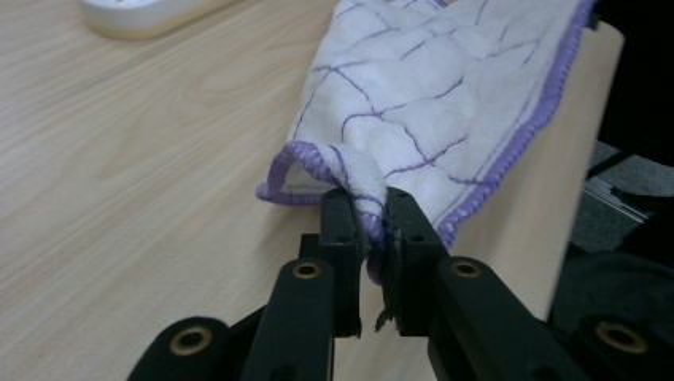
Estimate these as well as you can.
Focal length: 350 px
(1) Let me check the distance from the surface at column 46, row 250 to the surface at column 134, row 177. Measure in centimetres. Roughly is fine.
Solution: 5 cm
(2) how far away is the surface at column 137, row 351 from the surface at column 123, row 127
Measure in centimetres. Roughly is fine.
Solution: 13 cm
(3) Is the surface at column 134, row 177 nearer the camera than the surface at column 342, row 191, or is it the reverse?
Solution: The surface at column 342, row 191
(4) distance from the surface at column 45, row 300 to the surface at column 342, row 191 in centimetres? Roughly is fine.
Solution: 14 cm
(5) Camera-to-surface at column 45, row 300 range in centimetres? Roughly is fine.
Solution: 15 cm
